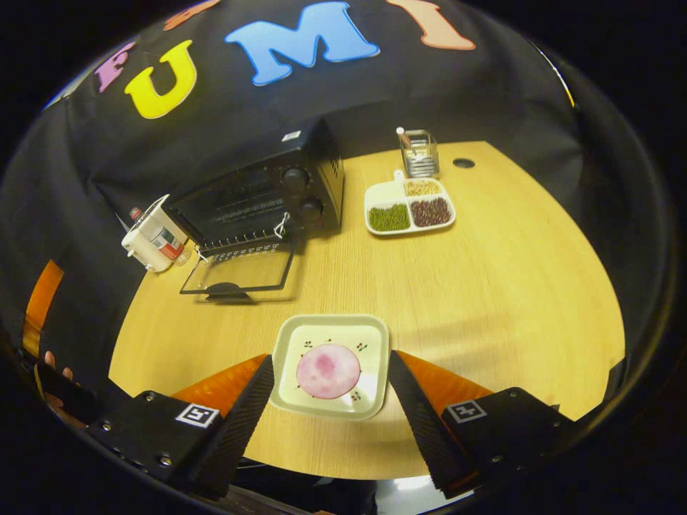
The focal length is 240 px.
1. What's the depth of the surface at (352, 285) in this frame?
About 33.9 cm.
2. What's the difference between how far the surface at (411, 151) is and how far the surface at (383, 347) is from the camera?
About 14.5 cm.
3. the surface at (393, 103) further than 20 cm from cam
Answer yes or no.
Yes.
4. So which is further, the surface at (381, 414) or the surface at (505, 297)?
The surface at (505, 297).
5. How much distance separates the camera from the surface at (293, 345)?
About 28.4 cm.
